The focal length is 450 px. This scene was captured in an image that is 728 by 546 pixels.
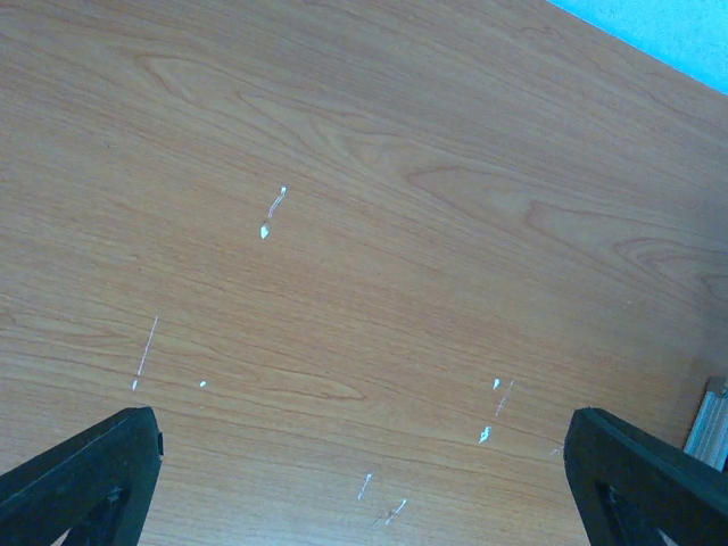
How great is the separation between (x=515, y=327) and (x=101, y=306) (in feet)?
0.958

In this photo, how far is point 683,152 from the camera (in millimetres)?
417

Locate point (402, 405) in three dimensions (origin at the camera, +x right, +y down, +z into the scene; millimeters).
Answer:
(30, 92, 316)

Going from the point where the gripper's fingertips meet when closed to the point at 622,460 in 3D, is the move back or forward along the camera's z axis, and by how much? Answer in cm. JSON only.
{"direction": "back", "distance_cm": 2.0}

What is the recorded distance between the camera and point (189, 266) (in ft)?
0.946

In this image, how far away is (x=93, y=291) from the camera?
27.1cm

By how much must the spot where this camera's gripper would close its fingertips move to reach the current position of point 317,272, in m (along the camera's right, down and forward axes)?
(-0.030, -0.036, 0.216)

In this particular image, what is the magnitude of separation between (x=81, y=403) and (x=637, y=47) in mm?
548

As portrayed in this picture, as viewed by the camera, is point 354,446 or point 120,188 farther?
point 354,446

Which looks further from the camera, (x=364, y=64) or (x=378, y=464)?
(x=364, y=64)

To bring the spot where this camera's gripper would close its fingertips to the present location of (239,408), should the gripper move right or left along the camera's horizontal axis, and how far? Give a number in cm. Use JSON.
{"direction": "left", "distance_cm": 7.8}

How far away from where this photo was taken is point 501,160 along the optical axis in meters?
0.361

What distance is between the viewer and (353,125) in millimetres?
330

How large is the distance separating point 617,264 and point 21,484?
0.420 m

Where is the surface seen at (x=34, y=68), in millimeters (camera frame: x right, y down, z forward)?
(-204, -130, 276)

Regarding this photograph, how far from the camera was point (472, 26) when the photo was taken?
0.369 metres

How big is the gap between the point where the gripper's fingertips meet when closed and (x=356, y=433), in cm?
22.3

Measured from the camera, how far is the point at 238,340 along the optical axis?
29.1cm

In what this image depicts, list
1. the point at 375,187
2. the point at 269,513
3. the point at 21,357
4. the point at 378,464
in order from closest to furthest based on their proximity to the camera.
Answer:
the point at 21,357 < the point at 269,513 < the point at 378,464 < the point at 375,187

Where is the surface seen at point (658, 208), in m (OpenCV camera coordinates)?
(0.271, -0.061, 0.400)

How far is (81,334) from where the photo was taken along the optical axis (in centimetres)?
26.7

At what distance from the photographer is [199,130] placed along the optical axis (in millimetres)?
300

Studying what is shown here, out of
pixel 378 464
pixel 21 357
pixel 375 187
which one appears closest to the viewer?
pixel 21 357

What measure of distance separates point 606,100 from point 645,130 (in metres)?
0.048

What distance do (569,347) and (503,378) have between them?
66 mm

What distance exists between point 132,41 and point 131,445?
0.303 m

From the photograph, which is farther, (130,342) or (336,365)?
(336,365)
